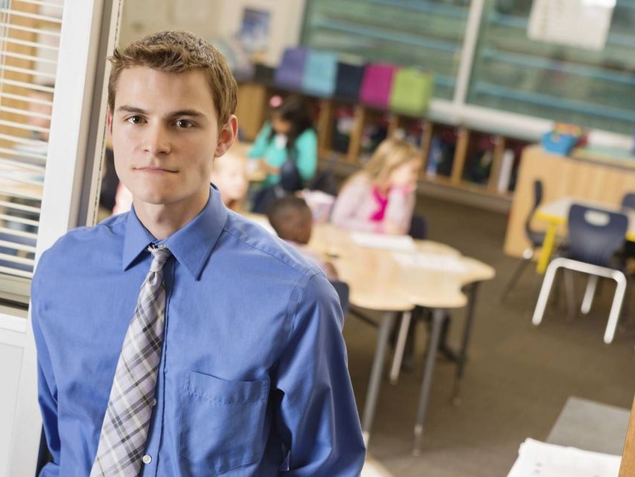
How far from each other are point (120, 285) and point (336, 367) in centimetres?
41

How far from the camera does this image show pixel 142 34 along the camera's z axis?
32.7ft

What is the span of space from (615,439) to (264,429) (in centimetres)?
149

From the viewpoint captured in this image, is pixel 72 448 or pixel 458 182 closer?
pixel 72 448

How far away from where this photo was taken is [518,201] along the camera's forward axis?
27.5 feet

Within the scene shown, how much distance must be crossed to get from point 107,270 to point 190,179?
0.81 ft

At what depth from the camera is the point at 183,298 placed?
159 cm

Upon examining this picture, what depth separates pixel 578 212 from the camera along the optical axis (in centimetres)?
628

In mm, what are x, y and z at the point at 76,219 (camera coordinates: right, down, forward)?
(-503, -41, 1928)

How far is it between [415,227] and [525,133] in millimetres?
5042

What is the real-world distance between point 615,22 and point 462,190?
8.08 ft

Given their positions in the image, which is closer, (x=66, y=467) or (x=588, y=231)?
(x=66, y=467)

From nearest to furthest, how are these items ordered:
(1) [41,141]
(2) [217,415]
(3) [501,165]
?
(2) [217,415] < (1) [41,141] < (3) [501,165]

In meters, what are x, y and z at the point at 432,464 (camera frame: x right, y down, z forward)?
(0.52, 1.03, 4.20)

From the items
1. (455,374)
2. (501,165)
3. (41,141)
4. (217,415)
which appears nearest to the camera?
(217,415)

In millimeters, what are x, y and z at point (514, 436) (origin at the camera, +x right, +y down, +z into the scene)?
(983, 987, 4588)

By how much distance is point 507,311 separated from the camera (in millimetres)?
6685

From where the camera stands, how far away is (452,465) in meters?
4.21

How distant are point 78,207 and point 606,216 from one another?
494 centimetres

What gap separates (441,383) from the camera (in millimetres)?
5170

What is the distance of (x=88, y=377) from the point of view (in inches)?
64.1

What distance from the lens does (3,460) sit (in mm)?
2003
